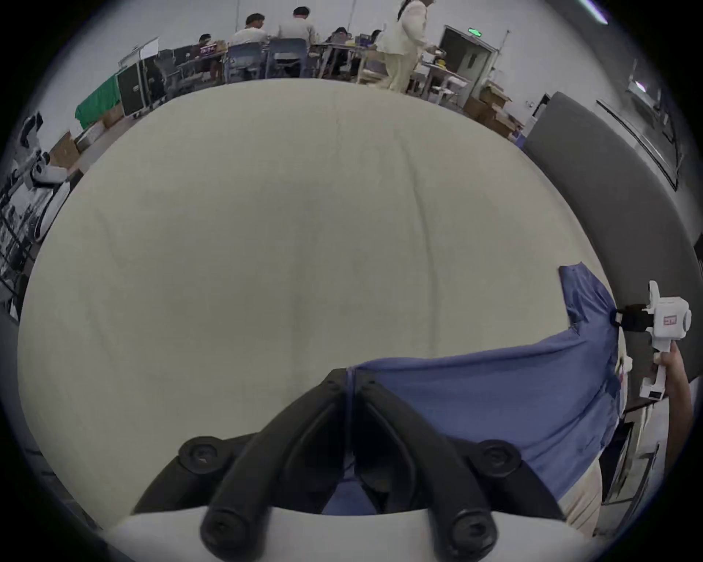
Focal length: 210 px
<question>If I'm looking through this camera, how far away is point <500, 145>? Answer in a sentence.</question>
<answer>The range from the camera to point <500, 145> is 649 mm.</answer>
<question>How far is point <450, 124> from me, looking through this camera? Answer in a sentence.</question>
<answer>Along the camera's viewing axis, point <450, 124> is 557 mm out.</answer>
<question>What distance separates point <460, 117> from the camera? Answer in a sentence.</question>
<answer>The distance from the camera to point <460, 117> is 703 mm.</answer>
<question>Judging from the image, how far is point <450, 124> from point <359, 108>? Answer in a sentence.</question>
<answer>The direct distance between point <450, 124> and point <359, 108> works out to 369 mm.</answer>
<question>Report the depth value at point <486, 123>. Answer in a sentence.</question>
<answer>The image puts point <486, 123> at a depth of 3138 mm.</answer>
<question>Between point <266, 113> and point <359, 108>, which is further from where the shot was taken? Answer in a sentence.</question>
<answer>Between point <359, 108> and point <266, 113>, the one lying at greater depth is point <359, 108>.</answer>
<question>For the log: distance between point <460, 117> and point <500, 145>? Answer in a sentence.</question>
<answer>The real-world distance between point <460, 117> and point <500, 145> is approximately 235 mm.</answer>
